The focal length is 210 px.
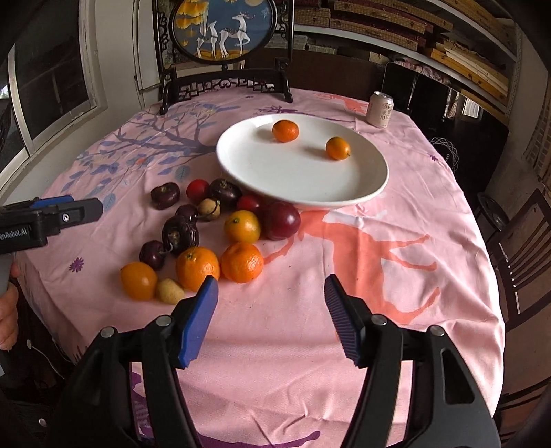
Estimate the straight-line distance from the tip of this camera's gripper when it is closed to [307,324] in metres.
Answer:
0.067

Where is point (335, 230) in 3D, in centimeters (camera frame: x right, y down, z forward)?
(7.1, 0.6, 23.5)

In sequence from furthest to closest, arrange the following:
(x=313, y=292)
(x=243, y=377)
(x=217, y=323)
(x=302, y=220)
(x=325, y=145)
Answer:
(x=325, y=145)
(x=302, y=220)
(x=313, y=292)
(x=217, y=323)
(x=243, y=377)

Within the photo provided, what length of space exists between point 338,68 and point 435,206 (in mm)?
1091

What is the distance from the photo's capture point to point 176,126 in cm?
42.2

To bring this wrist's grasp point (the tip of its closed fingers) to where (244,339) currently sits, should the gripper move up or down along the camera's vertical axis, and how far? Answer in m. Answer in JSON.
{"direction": "down", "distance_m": 0.057}

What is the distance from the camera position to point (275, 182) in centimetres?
27.6

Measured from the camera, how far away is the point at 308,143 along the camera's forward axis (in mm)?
349

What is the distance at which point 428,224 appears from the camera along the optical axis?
240 mm

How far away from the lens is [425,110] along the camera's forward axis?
0.832 meters

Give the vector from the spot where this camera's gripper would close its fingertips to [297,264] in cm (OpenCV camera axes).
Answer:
(2.3, 0.2, 7.7)

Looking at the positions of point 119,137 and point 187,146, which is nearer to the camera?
point 187,146

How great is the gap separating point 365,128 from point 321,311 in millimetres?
451

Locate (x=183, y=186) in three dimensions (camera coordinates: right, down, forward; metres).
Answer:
(-0.126, -0.054, 0.277)

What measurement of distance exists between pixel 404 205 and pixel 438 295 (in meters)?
0.141

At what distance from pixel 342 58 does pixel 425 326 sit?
1291 millimetres

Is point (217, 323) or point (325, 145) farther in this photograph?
point (325, 145)

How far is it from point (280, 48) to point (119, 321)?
4.697ft

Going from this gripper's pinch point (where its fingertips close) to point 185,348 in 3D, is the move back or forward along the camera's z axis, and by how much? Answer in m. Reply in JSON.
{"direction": "back", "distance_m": 0.066}

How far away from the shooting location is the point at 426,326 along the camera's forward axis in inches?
6.02

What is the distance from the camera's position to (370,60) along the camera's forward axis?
2.864ft

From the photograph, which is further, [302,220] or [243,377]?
[302,220]

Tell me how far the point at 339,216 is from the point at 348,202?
0.121ft

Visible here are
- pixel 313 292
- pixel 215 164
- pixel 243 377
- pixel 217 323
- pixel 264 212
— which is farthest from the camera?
pixel 215 164

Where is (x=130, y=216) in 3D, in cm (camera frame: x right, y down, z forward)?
(-18.9, -1.1, 23.6)

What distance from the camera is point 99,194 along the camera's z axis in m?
0.264

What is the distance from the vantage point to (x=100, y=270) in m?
0.180
